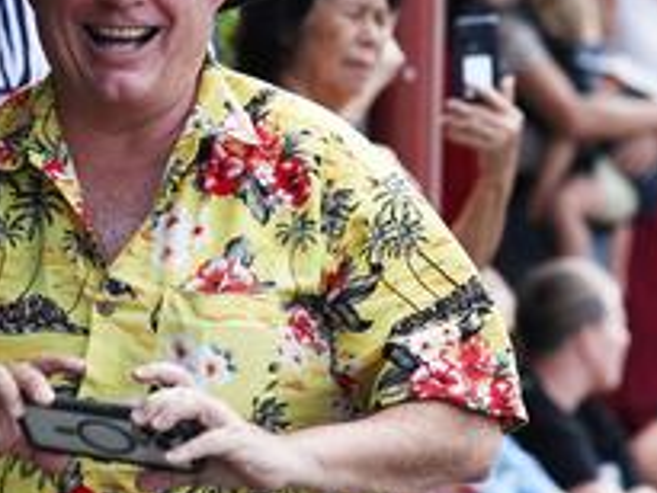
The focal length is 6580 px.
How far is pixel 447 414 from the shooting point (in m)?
6.78

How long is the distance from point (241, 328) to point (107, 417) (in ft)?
1.71

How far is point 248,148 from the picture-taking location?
6.87 metres

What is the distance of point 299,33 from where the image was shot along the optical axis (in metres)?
10.5

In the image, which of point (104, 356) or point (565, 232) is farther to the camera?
point (565, 232)

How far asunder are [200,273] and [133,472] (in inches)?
9.1

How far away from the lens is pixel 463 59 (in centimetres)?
1149

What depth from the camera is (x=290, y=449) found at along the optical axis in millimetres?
6532

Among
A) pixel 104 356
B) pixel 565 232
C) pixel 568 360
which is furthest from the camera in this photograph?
pixel 565 232

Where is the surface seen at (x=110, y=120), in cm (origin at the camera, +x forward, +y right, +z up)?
(694, -23, 13)

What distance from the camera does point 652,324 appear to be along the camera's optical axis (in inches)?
678

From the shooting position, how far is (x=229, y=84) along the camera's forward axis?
701 cm

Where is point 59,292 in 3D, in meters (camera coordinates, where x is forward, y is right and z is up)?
(6.79, -0.28, -0.05)

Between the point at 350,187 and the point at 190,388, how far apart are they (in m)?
0.54

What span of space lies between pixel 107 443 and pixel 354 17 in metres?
4.18

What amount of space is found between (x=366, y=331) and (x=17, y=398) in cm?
57

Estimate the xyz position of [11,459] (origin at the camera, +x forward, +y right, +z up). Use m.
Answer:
(6.76, -0.33, -0.22)

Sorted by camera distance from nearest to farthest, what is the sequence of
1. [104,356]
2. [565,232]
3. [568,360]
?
1. [104,356]
2. [568,360]
3. [565,232]

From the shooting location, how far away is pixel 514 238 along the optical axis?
49.8 ft

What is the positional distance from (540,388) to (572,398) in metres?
0.30

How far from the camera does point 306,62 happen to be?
1050 cm
